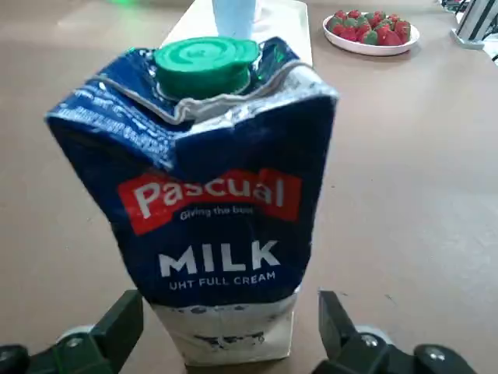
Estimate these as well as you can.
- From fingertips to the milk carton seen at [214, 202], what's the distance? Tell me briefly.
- 7.8 cm in a straight line.
